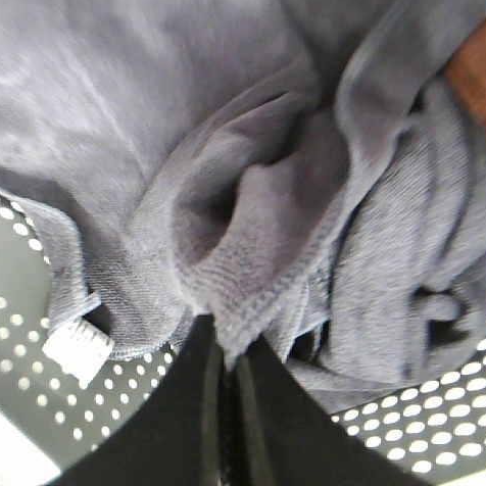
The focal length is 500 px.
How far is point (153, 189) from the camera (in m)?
0.25
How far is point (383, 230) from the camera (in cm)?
21.9
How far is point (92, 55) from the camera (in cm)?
23.8
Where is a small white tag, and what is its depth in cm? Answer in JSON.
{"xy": [77, 345], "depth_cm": 22.0}
